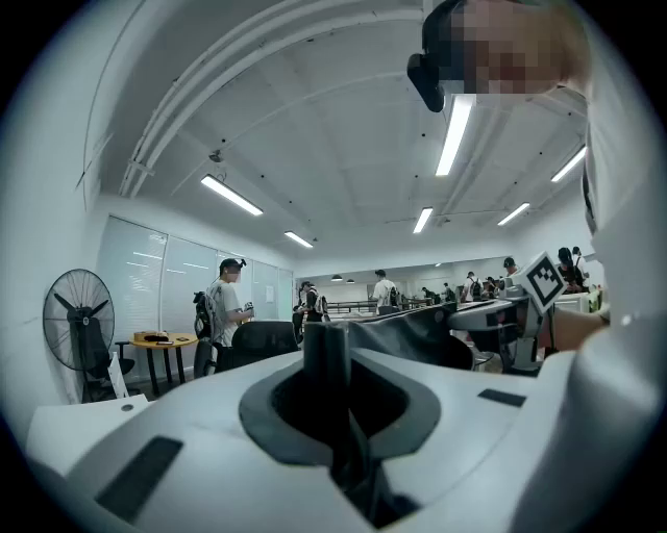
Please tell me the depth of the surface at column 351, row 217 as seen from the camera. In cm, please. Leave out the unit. 494.1
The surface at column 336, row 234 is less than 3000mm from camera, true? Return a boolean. False
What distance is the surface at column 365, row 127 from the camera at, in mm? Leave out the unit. 2051
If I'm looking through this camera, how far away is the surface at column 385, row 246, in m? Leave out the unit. 5.404
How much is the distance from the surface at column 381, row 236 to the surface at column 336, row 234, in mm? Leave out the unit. 1697
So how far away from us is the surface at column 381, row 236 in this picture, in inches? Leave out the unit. 214.9
